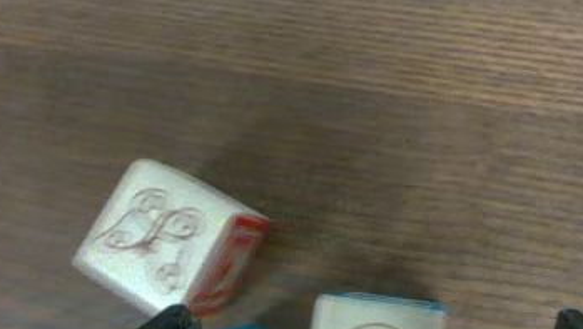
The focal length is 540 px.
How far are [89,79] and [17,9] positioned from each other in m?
0.04

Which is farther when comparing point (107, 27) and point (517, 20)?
point (107, 27)

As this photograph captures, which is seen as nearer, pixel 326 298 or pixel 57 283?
pixel 326 298

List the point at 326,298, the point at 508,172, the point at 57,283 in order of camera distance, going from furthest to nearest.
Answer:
the point at 57,283 > the point at 508,172 > the point at 326,298

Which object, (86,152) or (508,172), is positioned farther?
(86,152)

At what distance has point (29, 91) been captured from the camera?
200 mm

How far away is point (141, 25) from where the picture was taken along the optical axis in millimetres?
195

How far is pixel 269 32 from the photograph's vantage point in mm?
181

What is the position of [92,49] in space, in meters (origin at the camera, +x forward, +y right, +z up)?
(0.197, -0.068, 0.040)

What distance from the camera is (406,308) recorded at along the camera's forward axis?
0.12 meters

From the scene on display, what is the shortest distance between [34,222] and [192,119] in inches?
2.38

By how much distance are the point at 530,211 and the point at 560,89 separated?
0.126 ft

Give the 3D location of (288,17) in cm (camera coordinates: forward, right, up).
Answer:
(18.1, -0.1, 4.9)

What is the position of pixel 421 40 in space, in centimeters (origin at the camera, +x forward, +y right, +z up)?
(16.7, 4.2, 3.9)

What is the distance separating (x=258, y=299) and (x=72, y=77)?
0.10 m

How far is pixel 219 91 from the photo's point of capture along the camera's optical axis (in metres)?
0.18

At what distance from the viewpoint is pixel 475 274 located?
5.86 inches

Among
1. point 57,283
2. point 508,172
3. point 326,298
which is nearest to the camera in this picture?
point 326,298

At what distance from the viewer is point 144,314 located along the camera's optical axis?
0.563 ft

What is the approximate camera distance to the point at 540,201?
0.485ft

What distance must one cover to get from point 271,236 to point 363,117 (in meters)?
0.04

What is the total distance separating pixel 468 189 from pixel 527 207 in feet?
0.06

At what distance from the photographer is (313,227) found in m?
0.16
